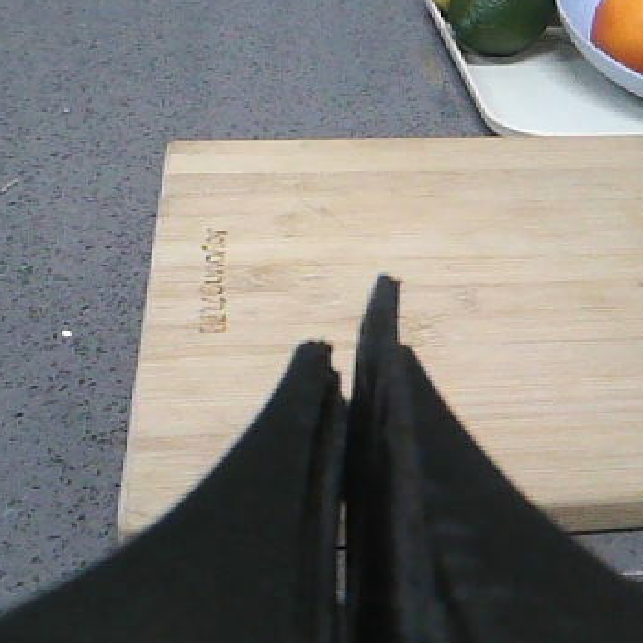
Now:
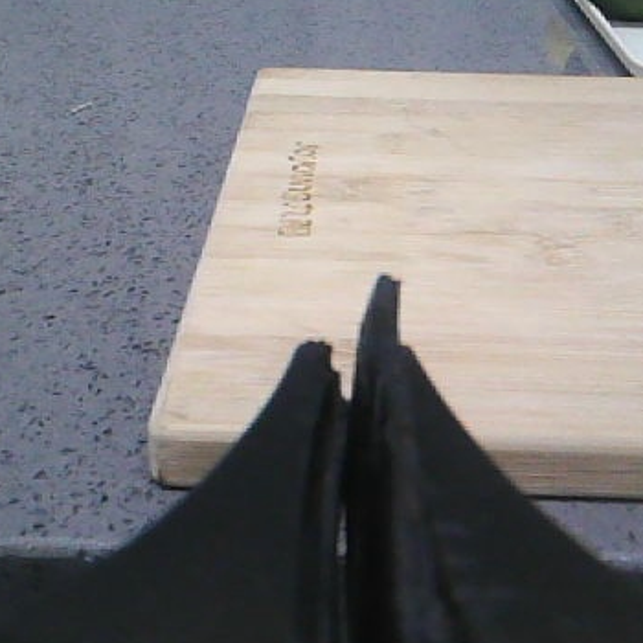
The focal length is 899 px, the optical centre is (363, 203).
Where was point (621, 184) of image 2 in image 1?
[470, 258]
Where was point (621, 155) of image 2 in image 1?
[472, 226]
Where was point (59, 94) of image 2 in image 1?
out of view
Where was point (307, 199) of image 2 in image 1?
[221, 292]
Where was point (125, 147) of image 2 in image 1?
[56, 229]
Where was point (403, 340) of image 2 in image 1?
hidden
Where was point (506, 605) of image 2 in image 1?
on the gripper
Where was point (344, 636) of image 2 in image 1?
on the gripper
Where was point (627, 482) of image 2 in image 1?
hidden
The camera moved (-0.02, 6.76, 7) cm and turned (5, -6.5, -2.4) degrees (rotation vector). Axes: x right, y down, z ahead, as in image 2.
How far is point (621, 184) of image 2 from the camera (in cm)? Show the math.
Match in image 1: (470, 258)
Lens distortion: small
Corrected for the turn = (470, 258) rotated by (-5, 6.5, 2.4) degrees = (573, 346)
Parallax in y = 346 − 184 = 162 px
Pixels from centre = 346 − 203 = 143 px
Depth = (focal length × move down − pixels from centre × move ahead) ÷ parallax = (899 × 6.76 − 143 × 7) ÷ 162 = (6077.24 − 1001) ÷ 162 = 5076.24 ÷ 162 = 31.3 cm
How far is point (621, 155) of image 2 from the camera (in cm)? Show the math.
Match in image 1: (472, 226)
Lens distortion: small
Corrected for the turn = (472, 226) rotated by (-5, 6.5, 2.4) degrees = (576, 313)
Parallax in y = 313 − 155 = 158 px
Pixels from centre = 313 − 203 = 110 px
Depth = (focal length × move down − pixels from centre × move ahead) ÷ parallax = (899 × 6.76 − 110 × 7) ÷ 158 = (6077.24 − 770) ÷ 158 = 5307.24 ÷ 158 = 33.6 cm
